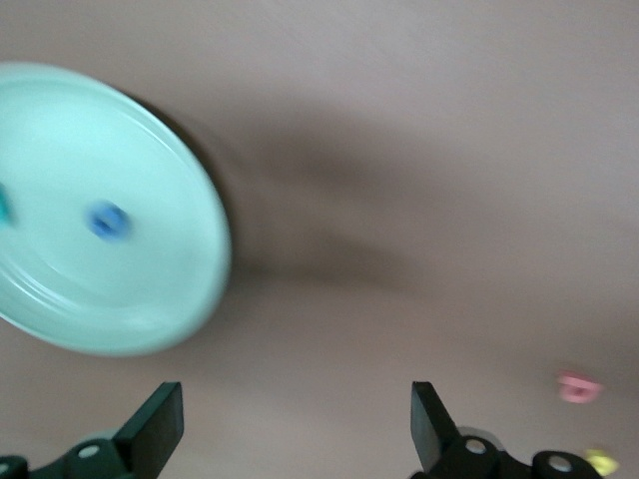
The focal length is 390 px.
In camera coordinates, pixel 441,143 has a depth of 0.253 m.
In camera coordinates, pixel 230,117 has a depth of 0.248 m.
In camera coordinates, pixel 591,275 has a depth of 0.291 m.
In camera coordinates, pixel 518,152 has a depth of 0.254 m.
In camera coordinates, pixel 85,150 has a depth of 0.254 m.
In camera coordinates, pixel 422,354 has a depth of 0.323 m.
